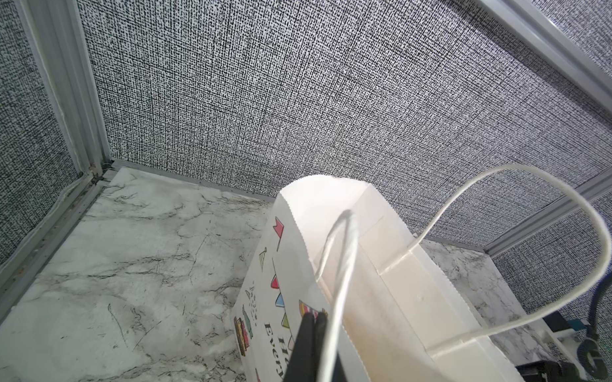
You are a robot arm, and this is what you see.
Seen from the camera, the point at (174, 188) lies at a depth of 17 inches.
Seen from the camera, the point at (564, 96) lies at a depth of 18 inches.
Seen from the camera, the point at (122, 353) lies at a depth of 10 inches.
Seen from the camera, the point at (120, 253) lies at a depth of 13 inches.
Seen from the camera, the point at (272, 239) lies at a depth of 6 inches.
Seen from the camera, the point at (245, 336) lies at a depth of 10 inches.
